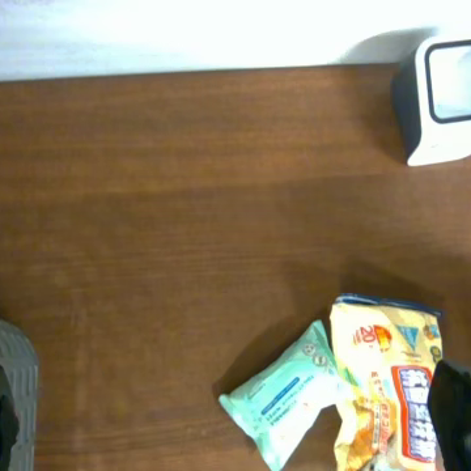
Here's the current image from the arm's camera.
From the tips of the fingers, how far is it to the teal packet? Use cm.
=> 34.7
